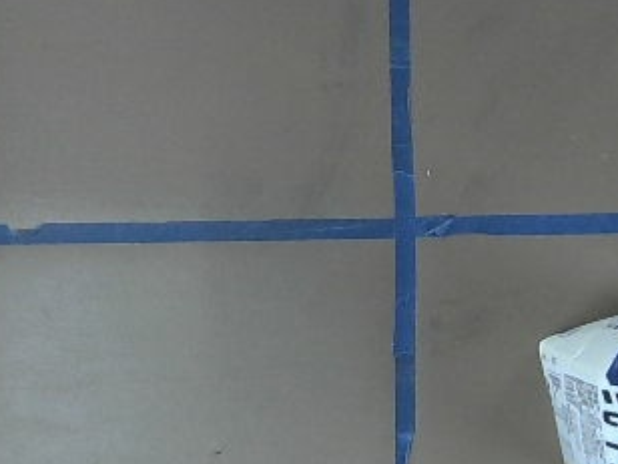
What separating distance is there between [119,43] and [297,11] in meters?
0.09

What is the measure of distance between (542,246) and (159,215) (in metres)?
0.19

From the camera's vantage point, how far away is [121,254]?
1.517 feet

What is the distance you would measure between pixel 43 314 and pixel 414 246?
7.22 inches

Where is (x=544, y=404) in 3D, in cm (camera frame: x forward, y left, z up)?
(45.2, -11.7, -8.6)

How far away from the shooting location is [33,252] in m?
0.47

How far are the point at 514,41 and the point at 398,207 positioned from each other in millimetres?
97

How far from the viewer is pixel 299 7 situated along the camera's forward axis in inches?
17.77

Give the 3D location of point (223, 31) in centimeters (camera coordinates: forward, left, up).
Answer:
(45.4, 4.0, 9.5)

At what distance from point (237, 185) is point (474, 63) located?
0.421 feet

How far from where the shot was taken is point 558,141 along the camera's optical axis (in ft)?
1.46

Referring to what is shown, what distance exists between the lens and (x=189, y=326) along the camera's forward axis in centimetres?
46.2

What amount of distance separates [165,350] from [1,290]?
0.08 m

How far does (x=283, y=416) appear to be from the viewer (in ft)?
1.51

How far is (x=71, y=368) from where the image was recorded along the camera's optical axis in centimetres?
46.6

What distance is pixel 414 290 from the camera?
17.86 inches

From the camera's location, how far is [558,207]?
1.468 feet

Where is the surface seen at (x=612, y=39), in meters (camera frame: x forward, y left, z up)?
(0.442, -0.146, 0.093)
